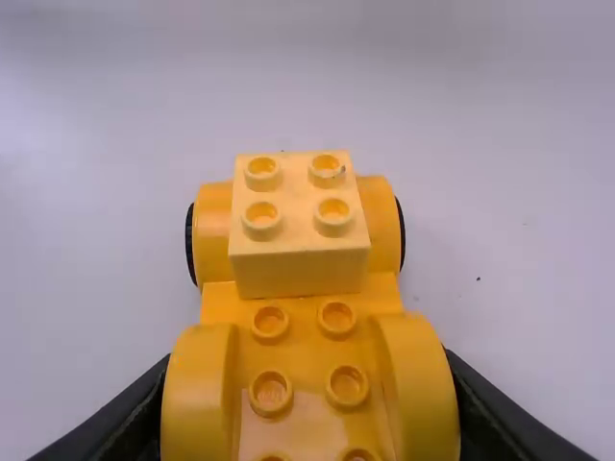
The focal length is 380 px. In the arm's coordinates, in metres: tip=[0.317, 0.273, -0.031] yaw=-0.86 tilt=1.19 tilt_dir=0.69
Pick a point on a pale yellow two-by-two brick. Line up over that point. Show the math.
Pale yellow two-by-two brick: pixel (300, 241)
Where the gripper would land: (311, 372)
Gap right in the picture ≈ -0.003 m
Gap up in the picture ≈ 0.016 m
Picture right, in the arm's axes = (cos(yaw), sin(yaw)) = (cos(-0.86), sin(-0.86)) = (0.652, -0.758)
Picture up, in the arm's axes = (-sin(yaw), cos(yaw)) = (0.758, 0.652)
Move = gap right × picture right + gap up × picture up = -0.003 × (0.652, -0.758) + 0.016 × (0.758, 0.652) = (0.010, 0.013) m
New position = tip + move = (0.317, 0.273) + (0.010, 0.013) = (0.327, 0.286) m
Distance to move = √(0.010² + 0.013²) = 0.016 m
Lined up before moving (within 0.02 m)? 0.016 < 0.02, so yes
